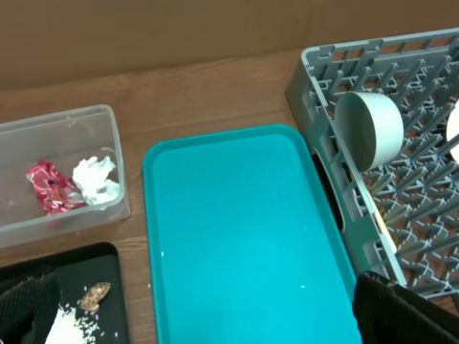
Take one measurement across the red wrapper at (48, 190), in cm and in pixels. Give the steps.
True span ≈ 5.7 cm
Opposite edges: (37, 197), (68, 179)
Span in the image = √((68 − 37)² + (197 − 179)²) = 36 px
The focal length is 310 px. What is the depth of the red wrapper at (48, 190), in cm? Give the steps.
Distance from the camera = focal length × true span ÷ span in the image = 310 × 5.7 ÷ 36 = 49.1 cm
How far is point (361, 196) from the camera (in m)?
0.446
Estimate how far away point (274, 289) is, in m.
0.471
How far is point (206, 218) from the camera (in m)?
0.526
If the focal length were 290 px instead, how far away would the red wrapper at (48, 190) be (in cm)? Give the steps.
Distance from the camera = focal length × true span ÷ span in the image = 290 × 5.7 ÷ 36 = 45.9 cm
